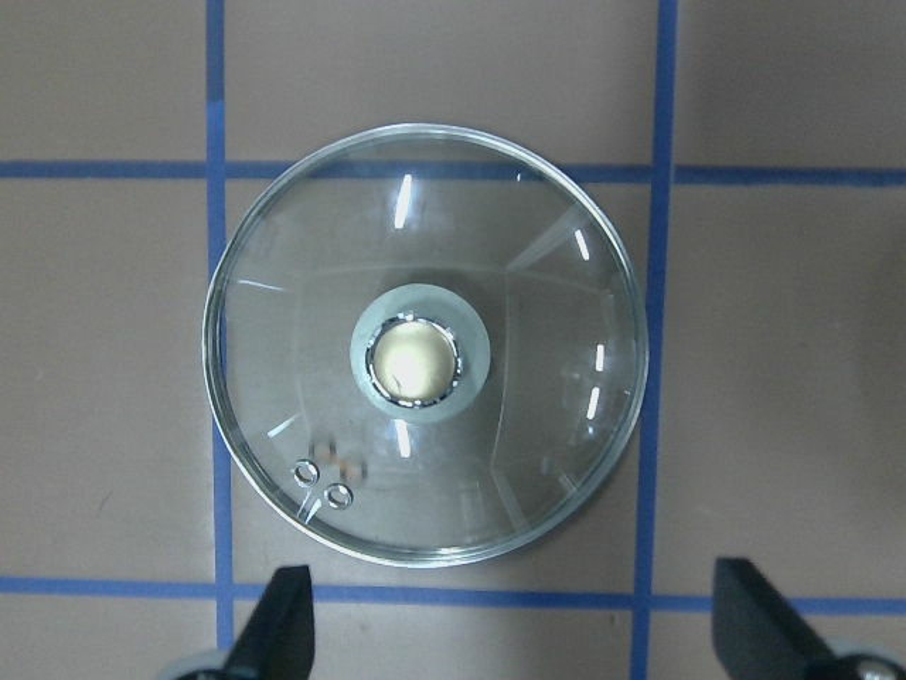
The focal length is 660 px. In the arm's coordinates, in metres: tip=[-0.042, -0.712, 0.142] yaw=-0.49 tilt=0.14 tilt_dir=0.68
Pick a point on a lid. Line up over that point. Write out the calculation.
Lid: at (467, 482)
Going straight down, the gripper lands at: (463, 457)
Gap right in the picture ≈ 0.002 m
Gap up in the picture ≈ -0.014 m
Picture right, in the arm's axes = (cos(yaw), sin(yaw)) = (cos(-0.49), sin(-0.49)) = (0.882, -0.471)
Picture up, in the arm's axes = (-sin(yaw), cos(yaw)) = (0.471, 0.882)
Move = gap right × picture right + gap up × picture up = 0.002 × (0.882, -0.471) + (-0.014) × (0.471, 0.882) = (-0.005, -0.013) m
Goal = tip + move = (-0.042, -0.712) + (-0.005, -0.013) = (-0.047, -0.725) m
Distance to move = √((-0.005)² + (-0.013)²) = 0.014 m
Already lined up (within 0.02 m)? 0.014 < 0.02, so yes
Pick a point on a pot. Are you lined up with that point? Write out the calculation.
Pot: at (283, 254)
Going straight down, the gripper lands at: (463, 457)
Gap right in the picture ≈ -0.092 m
Gap up in the picture ≈ 0.109 m
Picture right, in the arm's axes = (cos(yaw), sin(yaw)) = (cos(-0.49), sin(-0.49)) = (0.882, -0.471)
Picture up, in the arm's axes = (-sin(yaw), cos(yaw)) = (0.471, 0.882)
Move = gap right × picture right + gap up × picture up = -0.092 × (0.882, -0.471) + 0.109 × (0.471, 0.882) = (-0.030, 0.139) m
Goal = tip + move = (-0.042, -0.712) + (-0.030, 0.139) = (-0.072, -0.573) m
Distance to move = √((-0.030)² + 0.139²) = 0.142 m
Lined up (within 0.02 m)? 0.142 ≥ 0.02, so no
